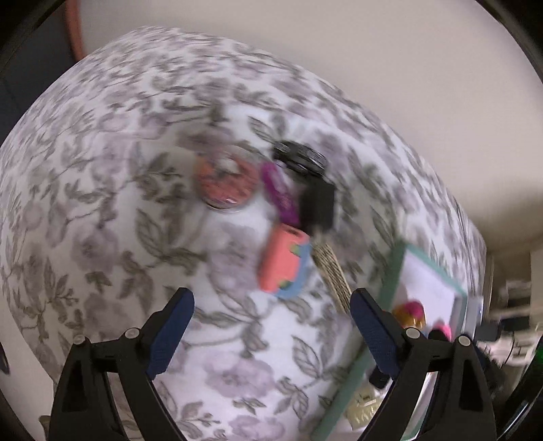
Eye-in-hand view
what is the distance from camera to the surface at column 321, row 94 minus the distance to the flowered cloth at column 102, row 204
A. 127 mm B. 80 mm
A. 127 mm
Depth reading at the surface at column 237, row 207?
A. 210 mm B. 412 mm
A. 210 mm
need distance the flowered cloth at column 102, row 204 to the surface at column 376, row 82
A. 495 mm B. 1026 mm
A. 495 mm
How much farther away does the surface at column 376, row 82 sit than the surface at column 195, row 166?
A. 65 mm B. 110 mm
A. 65 mm
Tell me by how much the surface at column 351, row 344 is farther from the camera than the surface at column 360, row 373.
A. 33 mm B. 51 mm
A. 33 mm
